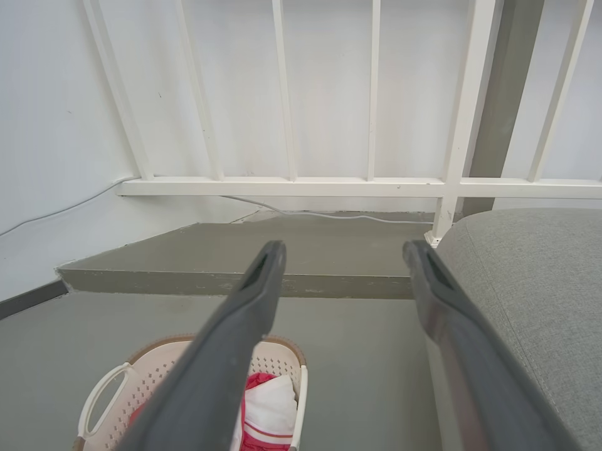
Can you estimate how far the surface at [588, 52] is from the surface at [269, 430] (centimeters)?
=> ~105.3 centimeters
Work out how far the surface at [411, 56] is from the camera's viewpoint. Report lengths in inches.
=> ~32.2 inches
